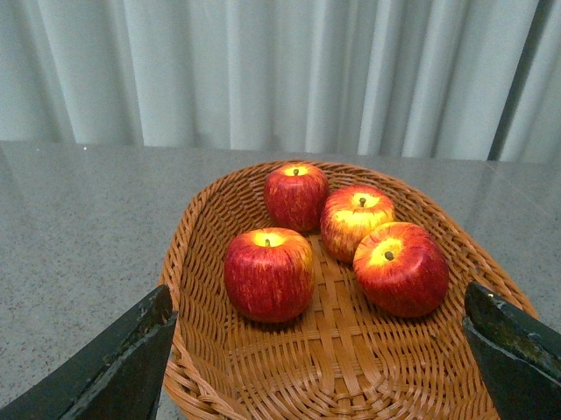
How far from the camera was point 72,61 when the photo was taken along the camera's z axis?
594 millimetres

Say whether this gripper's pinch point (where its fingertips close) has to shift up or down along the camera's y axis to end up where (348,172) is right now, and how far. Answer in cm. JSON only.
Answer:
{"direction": "up", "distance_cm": 7.1}

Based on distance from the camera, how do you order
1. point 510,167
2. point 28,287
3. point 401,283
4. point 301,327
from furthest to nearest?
point 510,167, point 28,287, point 301,327, point 401,283

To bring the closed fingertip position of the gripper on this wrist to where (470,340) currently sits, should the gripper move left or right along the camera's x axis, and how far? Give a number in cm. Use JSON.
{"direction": "right", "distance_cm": 4.2}

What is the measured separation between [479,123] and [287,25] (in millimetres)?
380

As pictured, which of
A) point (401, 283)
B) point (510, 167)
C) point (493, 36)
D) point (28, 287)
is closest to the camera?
point (401, 283)

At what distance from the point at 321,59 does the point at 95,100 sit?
1.370 ft

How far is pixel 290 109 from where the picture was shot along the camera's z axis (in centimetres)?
65.6

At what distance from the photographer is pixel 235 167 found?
583 mm

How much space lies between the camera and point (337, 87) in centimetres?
62.0

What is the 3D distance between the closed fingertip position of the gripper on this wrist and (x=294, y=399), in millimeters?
152

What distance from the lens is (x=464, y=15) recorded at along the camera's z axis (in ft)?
1.850

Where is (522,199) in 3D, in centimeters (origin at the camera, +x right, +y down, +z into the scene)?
(35.5, -2.4, 50.7)

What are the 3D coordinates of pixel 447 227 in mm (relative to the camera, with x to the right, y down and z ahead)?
(148, 11, 307)

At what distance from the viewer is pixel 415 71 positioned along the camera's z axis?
0.609m

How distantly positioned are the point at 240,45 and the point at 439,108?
365mm

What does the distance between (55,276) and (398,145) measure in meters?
0.592

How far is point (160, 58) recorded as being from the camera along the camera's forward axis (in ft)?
1.927

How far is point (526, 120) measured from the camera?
612 mm

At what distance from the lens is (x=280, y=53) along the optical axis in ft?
2.004

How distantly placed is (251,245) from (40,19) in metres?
0.606

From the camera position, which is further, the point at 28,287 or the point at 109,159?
the point at 109,159

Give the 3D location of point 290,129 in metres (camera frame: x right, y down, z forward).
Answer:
(0.020, -0.165, 0.675)

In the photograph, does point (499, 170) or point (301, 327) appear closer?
point (301, 327)

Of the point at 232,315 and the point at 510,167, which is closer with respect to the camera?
the point at 232,315

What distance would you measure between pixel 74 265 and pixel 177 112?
0.381 meters

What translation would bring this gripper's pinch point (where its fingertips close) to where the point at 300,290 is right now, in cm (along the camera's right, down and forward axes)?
(0.5, 3.1, 14.2)
